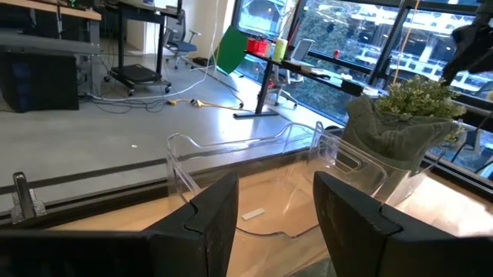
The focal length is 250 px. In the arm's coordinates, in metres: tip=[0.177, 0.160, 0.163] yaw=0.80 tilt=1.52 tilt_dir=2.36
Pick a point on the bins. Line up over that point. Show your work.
Bins: at (273, 208)
Where the gripper would land: below the picture
Error right in the picture: about 0.075 m
Error up in the picture: about 0.215 m
Picture right, in the arm's axes = (cos(yaw), sin(yaw)) = (cos(0.80), sin(0.80)) = (0.697, 0.717)
Picture up, in the arm's axes = (-sin(yaw), cos(yaw)) = (-0.717, 0.697)
Move = error right * picture right + error up * picture up = 0.075 * (0.697, 0.717) + 0.215 * (-0.717, 0.697) = (-0.102, 0.204) m
New position = tip + move = (0.177, 0.160) + (-0.102, 0.204) = (0.075, 0.364) m
Length of the move = sqrt((-0.102)^2 + 0.204^2) = 0.228 m
Lined up to begin with (within 0.02 m)? 0.228 >= 0.02, so no
